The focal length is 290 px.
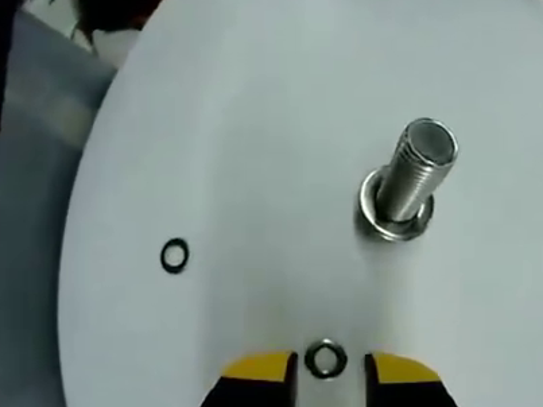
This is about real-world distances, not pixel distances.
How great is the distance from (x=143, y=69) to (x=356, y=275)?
0.792ft

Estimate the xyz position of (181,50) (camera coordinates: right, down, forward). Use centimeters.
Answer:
(-8.4, -13.5, 22.0)

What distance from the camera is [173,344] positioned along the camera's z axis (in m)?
0.128

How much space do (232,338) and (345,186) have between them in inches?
3.73

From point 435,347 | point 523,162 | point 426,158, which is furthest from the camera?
point 523,162

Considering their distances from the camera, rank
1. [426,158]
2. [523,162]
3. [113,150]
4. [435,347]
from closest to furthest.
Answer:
1. [426,158]
2. [435,347]
3. [523,162]
4. [113,150]

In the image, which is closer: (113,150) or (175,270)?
(175,270)

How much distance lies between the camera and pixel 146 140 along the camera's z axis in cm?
18.3

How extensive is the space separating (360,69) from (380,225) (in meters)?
0.119

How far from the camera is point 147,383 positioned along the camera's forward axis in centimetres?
12.2

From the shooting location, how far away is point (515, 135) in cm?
13.8

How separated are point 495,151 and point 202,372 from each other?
8.26 inches

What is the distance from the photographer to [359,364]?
110 millimetres

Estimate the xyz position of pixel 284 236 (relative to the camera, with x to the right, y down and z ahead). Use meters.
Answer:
(0.007, 0.016, 0.139)

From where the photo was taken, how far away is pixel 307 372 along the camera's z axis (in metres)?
0.112

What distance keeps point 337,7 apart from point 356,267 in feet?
0.749

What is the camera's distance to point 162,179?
0.547 feet

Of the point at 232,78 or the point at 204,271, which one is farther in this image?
the point at 232,78

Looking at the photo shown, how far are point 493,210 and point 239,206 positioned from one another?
0.141 meters

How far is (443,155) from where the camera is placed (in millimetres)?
72

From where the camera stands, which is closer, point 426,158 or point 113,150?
point 426,158

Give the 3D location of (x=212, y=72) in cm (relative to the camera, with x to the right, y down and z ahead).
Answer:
(-4.7, -9.9, 19.7)

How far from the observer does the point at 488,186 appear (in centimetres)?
12.9
